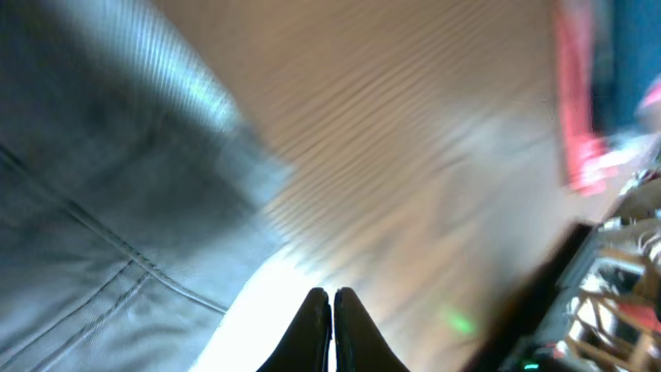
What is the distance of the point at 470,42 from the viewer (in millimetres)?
246

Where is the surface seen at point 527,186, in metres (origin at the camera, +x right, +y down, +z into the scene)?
(0.193, 0.000, 0.333)

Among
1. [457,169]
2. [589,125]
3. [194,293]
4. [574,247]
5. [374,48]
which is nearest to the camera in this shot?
[194,293]

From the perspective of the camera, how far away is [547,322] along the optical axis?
1.120ft

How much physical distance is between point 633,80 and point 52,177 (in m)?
0.481

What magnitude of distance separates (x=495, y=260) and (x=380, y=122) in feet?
0.664

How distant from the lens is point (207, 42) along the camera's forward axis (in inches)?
5.72

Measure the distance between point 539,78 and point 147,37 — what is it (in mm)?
322

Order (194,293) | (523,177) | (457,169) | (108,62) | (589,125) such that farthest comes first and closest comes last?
(589,125) > (523,177) > (457,169) > (194,293) > (108,62)

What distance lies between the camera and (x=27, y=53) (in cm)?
11.3

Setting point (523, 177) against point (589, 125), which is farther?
point (589, 125)

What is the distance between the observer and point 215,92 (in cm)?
15.0

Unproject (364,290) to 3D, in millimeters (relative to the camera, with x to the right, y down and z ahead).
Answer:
(21, 71, 227)

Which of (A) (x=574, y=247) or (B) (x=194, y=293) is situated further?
(A) (x=574, y=247)

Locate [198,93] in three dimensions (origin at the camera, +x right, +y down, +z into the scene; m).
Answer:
(-0.059, -0.041, 0.147)

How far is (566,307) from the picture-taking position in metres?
0.350

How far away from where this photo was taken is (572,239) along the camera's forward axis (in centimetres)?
41.2

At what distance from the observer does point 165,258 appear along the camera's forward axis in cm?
15.1

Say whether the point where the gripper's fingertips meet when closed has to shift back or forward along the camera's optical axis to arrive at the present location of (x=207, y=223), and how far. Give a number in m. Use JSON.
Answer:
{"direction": "forward", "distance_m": 0.063}

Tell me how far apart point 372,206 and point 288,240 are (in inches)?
2.42

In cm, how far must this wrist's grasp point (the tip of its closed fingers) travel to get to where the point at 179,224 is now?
9.0

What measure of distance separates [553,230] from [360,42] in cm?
33.8

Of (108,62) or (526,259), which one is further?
(526,259)

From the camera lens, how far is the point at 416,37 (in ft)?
0.703

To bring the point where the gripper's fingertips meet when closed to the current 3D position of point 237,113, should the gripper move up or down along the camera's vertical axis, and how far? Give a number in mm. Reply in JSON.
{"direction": "up", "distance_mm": 68}

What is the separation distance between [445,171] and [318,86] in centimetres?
12.6

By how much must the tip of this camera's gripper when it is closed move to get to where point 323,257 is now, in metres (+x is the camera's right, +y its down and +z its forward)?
(-0.005, 0.009, 0.107)
